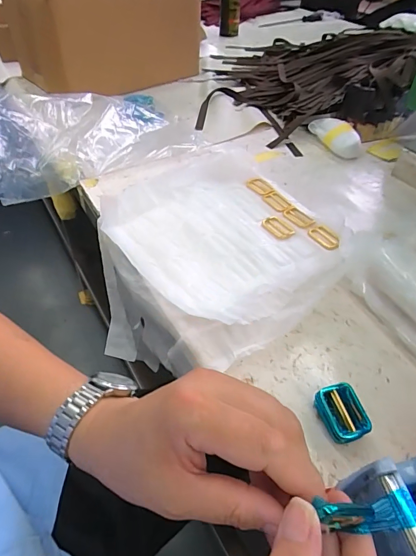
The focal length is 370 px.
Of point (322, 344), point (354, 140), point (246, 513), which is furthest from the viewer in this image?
point (354, 140)

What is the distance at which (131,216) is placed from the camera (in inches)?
20.68

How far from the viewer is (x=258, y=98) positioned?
2.781 ft

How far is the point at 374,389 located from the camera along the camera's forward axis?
35.8cm

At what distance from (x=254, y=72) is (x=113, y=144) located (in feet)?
1.850

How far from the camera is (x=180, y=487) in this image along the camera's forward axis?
21.0 centimetres

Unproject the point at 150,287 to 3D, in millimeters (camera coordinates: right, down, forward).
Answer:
(-67, 11, 432)

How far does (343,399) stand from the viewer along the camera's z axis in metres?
0.323

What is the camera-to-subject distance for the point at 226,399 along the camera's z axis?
0.214 metres

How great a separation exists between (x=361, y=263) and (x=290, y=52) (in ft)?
2.989

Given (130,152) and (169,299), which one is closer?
(169,299)

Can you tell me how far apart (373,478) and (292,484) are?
0.205 ft

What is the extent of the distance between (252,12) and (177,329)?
1578 millimetres

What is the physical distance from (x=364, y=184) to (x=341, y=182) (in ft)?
0.120

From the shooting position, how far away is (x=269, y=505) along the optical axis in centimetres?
20.0

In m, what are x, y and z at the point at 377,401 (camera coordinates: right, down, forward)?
(0.158, 0.115, 0.350)

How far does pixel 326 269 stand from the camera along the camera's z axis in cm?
44.2

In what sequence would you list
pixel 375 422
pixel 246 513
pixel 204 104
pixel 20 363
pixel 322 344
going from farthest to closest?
1. pixel 204 104
2. pixel 322 344
3. pixel 375 422
4. pixel 20 363
5. pixel 246 513

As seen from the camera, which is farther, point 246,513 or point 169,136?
point 169,136

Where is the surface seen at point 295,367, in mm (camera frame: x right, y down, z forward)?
(87, 89, 375)

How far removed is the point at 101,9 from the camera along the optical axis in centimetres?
79.5

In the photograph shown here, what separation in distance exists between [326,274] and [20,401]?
0.331 metres

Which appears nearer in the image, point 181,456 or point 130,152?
point 181,456
